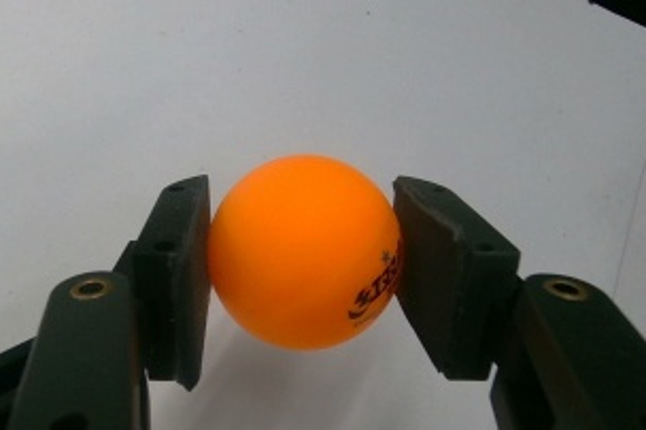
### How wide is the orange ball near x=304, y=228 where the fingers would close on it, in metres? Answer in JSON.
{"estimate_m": 0.04}

